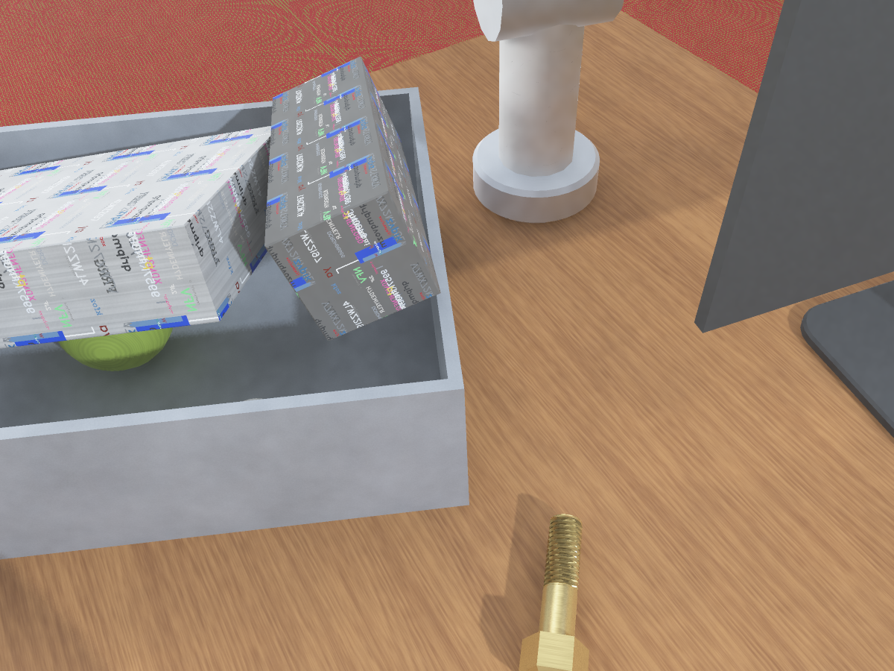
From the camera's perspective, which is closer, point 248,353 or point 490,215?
point 248,353

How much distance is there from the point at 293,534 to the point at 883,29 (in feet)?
1.33

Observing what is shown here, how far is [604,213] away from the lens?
0.69 m

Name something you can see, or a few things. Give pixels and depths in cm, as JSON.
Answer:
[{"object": "box", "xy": [344, 203], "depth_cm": 40.0}]

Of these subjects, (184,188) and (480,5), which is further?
(480,5)

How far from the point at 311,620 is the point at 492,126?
0.51 metres

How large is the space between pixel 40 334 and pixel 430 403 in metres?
0.22

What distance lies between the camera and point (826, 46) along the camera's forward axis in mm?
289

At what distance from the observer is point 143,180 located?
490mm

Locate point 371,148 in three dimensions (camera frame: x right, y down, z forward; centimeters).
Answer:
(-4.2, -10.3, 43.5)

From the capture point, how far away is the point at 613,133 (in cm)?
76.7

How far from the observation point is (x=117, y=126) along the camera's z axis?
60.2cm

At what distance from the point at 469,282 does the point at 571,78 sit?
176mm

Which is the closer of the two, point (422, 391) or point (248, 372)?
point (422, 391)

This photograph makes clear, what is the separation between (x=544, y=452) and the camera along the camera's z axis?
0.53 m

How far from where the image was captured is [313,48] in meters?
2.19

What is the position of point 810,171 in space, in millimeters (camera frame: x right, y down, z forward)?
(156, -70, 336)

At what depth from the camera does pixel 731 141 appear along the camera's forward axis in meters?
0.75
